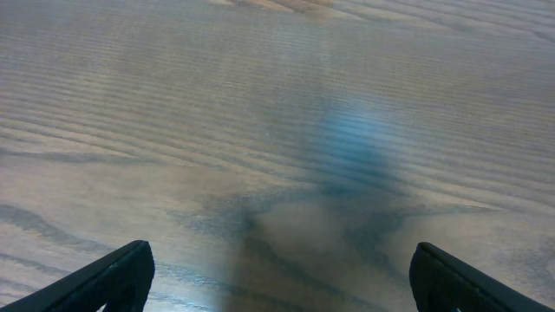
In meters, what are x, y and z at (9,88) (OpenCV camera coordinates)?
(-0.230, -0.058, 0.238)

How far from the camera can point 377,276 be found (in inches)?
7.04

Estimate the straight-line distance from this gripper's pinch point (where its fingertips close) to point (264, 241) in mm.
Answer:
95

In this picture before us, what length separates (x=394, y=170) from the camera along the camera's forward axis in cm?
21.0

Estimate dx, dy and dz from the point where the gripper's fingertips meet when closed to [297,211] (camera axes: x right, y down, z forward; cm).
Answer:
(1.3, 0.4, 10.1)

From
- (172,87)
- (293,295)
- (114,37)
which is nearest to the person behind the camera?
(293,295)

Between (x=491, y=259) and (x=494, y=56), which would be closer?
(x=491, y=259)

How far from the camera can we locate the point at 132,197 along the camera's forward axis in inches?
7.83

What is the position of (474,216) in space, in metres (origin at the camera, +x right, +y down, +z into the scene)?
(0.137, 0.042, 0.196)

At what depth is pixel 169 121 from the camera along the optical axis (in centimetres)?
22.6

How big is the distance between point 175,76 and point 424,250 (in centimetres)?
23.1

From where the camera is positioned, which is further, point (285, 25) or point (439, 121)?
point (285, 25)

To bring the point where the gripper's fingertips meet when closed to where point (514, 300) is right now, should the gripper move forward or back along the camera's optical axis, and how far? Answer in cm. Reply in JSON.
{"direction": "back", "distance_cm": 3.7}

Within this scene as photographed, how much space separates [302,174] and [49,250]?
17.6 cm

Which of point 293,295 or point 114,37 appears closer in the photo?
point 293,295

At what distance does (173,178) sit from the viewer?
205mm

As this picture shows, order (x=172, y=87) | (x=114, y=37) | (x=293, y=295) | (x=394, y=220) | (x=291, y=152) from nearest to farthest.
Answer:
(x=293, y=295)
(x=394, y=220)
(x=291, y=152)
(x=172, y=87)
(x=114, y=37)

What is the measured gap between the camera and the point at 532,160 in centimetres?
21.4

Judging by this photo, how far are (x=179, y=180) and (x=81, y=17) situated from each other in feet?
0.69

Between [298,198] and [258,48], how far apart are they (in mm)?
147

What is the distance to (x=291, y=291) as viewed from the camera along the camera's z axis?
0.17 metres

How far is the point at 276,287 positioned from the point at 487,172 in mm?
177

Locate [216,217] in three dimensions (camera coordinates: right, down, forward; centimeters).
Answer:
(-4.4, 4.2, 19.3)

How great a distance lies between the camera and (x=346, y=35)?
26.9 centimetres

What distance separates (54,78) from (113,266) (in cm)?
24.8

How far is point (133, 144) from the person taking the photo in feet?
0.71

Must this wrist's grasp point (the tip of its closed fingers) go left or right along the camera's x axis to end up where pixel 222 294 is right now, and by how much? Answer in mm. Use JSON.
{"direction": "left", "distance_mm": 35}
